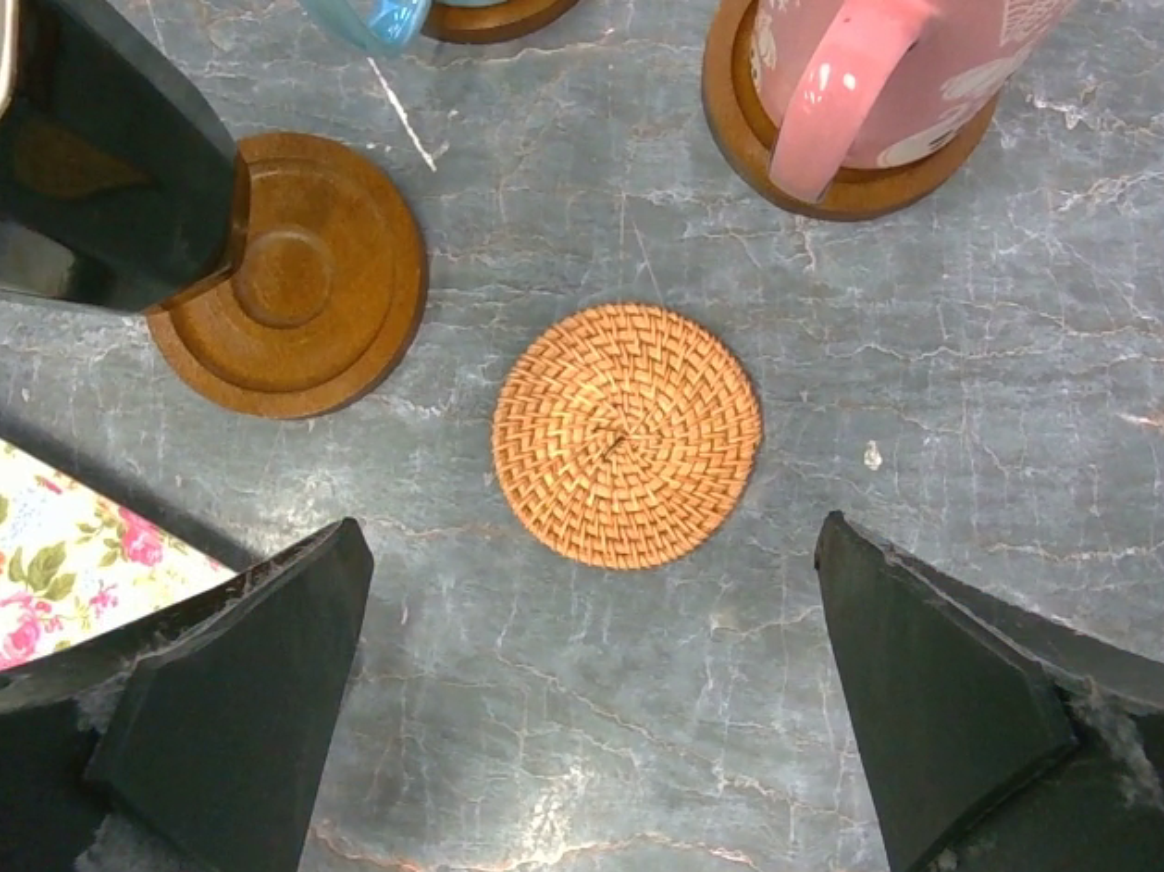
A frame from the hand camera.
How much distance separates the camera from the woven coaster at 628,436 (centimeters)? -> 30 cm
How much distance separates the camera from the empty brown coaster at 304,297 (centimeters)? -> 31 cm
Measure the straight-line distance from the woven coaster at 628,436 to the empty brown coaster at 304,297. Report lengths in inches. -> 5 in
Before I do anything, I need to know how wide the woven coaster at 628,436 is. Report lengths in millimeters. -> 97 mm
